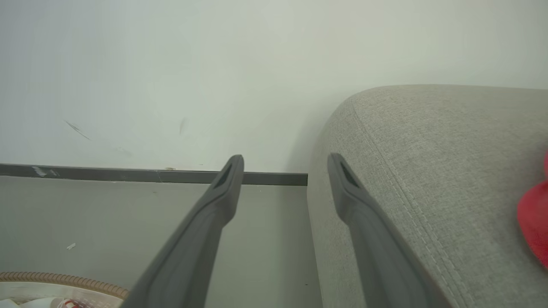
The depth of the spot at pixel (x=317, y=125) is 39cm.
